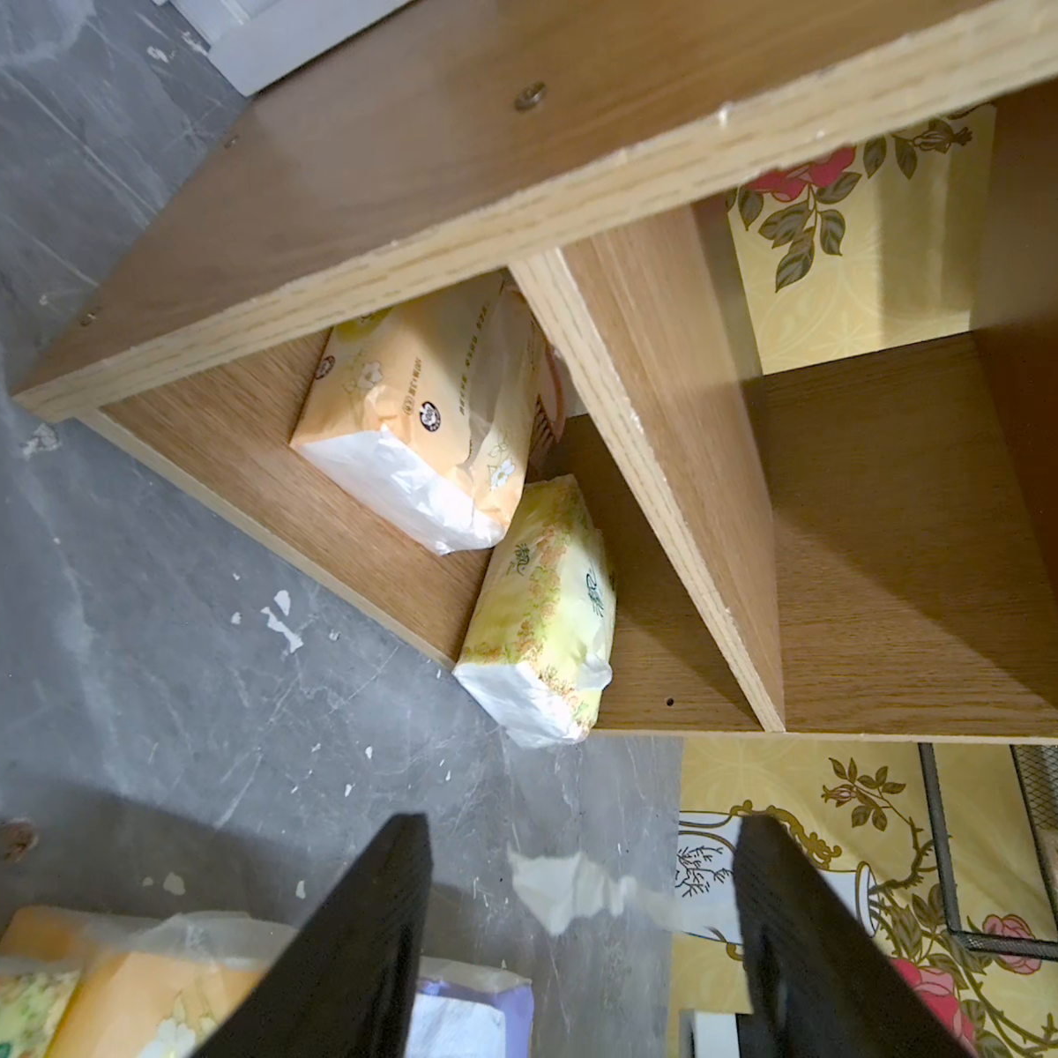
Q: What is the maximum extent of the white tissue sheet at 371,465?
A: End to end, the white tissue sheet at 371,465 spans about 8.0cm.
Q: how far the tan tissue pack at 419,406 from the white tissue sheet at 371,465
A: From the tan tissue pack at 419,406 to the white tissue sheet at 371,465 it is 2.8cm.
